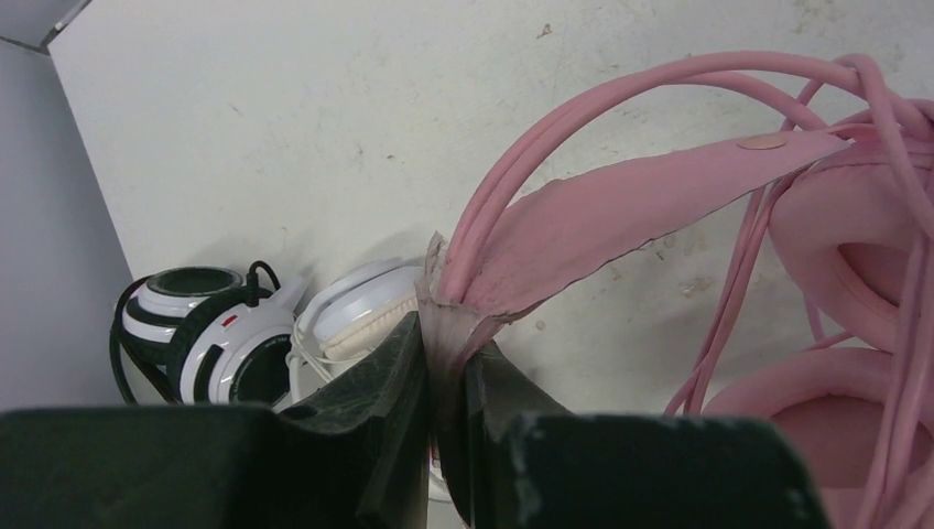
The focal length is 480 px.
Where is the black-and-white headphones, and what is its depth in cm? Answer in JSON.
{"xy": [203, 325], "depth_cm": 32.2}
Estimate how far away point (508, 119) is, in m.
0.330
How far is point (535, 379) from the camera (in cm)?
33.3
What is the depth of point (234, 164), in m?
0.419
